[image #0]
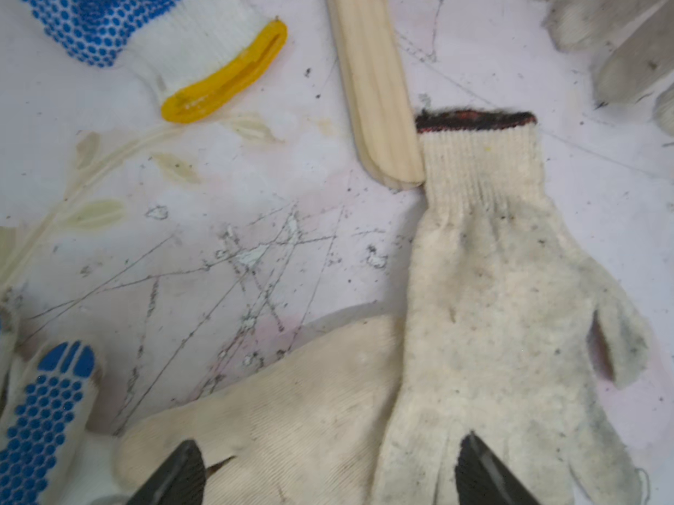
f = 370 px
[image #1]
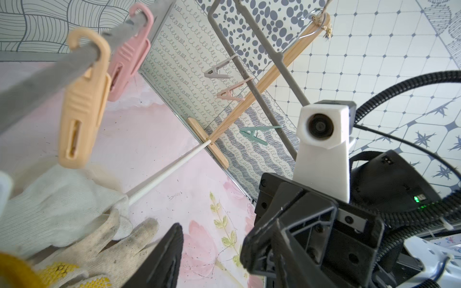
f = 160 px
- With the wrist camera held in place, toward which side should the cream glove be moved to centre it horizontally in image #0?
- Left.
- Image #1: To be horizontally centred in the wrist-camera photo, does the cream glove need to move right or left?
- Right.
